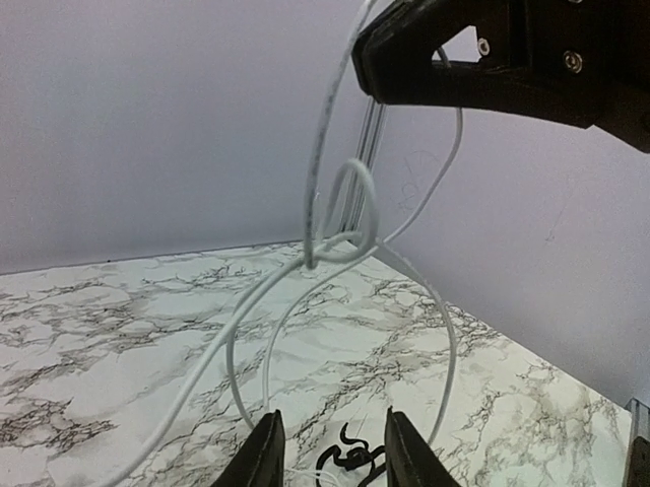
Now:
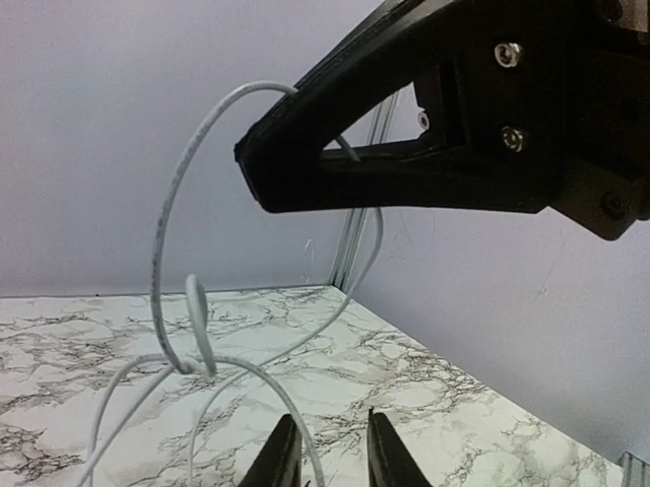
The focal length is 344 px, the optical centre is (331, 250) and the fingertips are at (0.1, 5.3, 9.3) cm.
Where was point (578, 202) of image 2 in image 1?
[620, 121]
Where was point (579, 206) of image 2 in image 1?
[621, 125]
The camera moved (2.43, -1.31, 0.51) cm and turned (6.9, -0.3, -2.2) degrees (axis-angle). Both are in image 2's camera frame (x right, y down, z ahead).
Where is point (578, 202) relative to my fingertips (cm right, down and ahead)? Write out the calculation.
Match in image 1: (620, 121)
Lens distortion: too large to triangulate
Estimated depth ≈ 7.5 cm
Right of the camera ≈ 6.6 cm
Down from the camera ≈ -1.3 cm
Offset = (right, down, depth) - fingertips = (6.6, -1.3, 7.5) - (0.1, 5.3, 9.3) = (6.5, -6.6, -1.8) cm
Between the fingers? no
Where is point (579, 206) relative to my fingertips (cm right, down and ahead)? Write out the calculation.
Match in image 1: (621, 125)
Lens distortion: too large to triangulate
Estimated depth ≈ 7.5 cm
Right of the camera ≈ 6.7 cm
Down from the camera ≈ -1.2 cm
Offset = (right, down, depth) - fingertips = (6.7, -1.2, 7.5) - (0.1, 5.3, 9.3) = (6.6, -6.5, -1.8) cm
Between the fingers? no
